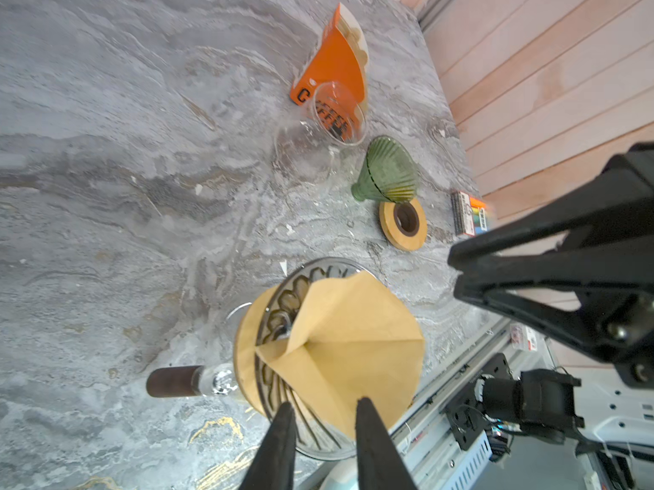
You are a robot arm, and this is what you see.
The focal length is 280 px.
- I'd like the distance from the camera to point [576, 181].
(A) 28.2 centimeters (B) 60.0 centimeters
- B
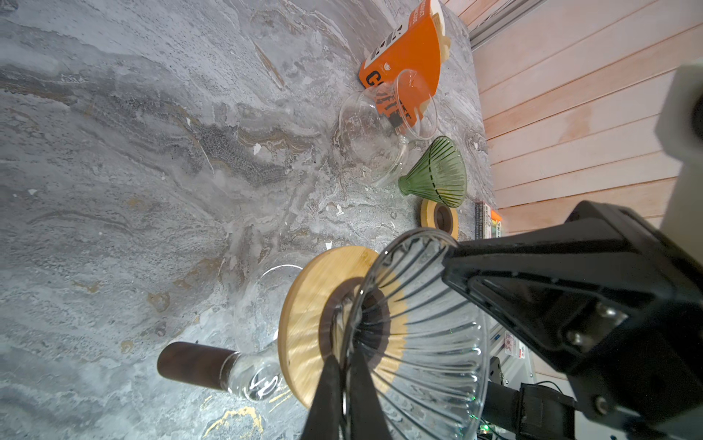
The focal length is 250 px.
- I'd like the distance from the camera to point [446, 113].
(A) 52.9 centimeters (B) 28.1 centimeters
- A
